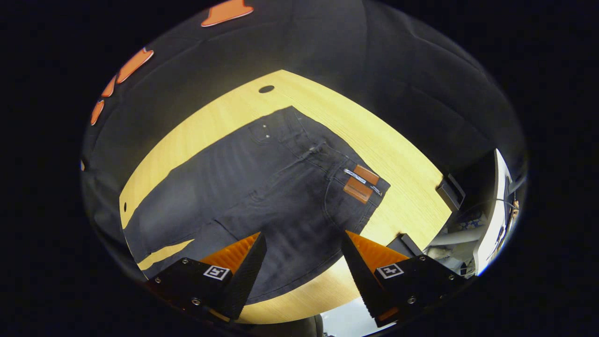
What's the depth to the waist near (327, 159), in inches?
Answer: 10.6
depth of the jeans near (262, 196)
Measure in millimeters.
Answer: 247
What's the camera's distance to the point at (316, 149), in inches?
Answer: 11.2
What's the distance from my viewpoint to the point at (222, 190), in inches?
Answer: 10.2
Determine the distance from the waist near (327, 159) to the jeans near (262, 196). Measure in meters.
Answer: 0.137
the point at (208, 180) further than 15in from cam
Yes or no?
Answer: No
